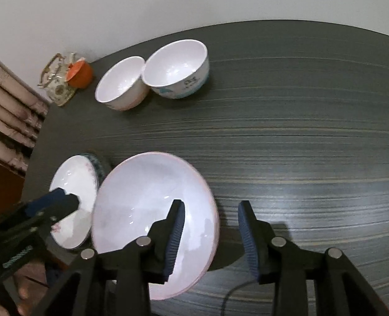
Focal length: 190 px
When the table near (307, 141) and the point at (235, 3) are compared by distance to the camera, the closer is the table near (307, 141).
Between the point at (216, 87) and the point at (343, 147), the one that comes first in depth is the point at (343, 147).
Of the point at (251, 288) and the point at (82, 224), the one with the larger depth is the point at (82, 224).
The camera sees the point at (225, 276) at a depth of one hundred ninety-five millimetres.
The range from the camera to the point at (221, 236) is two hundred eighteen millimetres.
Taking depth into account, the table near (307, 141) and the point at (221, 236) are one hundred sixty-six millimetres apart.
